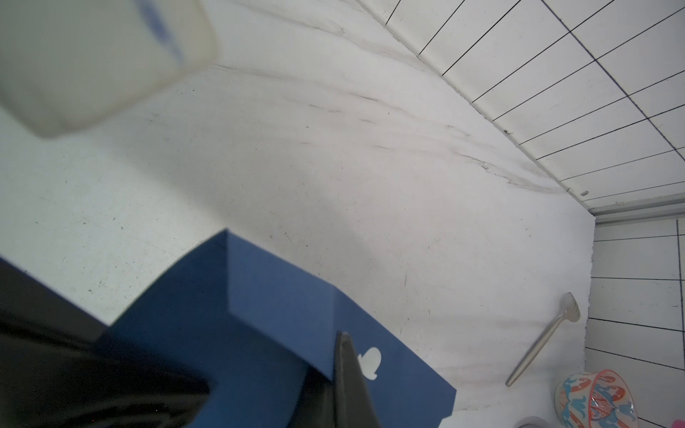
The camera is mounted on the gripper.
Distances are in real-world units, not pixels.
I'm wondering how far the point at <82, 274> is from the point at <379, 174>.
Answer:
about 32.5 cm
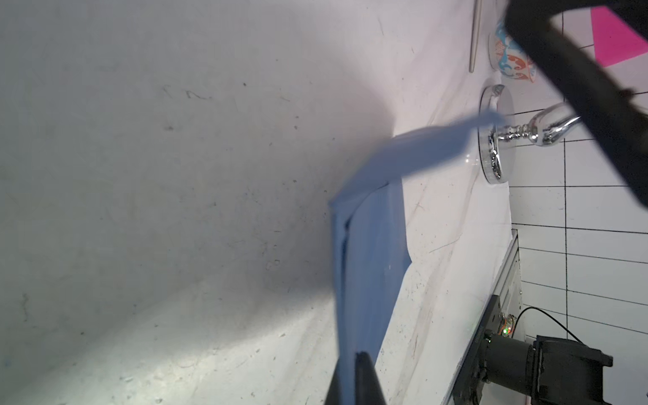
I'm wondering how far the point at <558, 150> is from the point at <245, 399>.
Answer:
about 63.9 cm
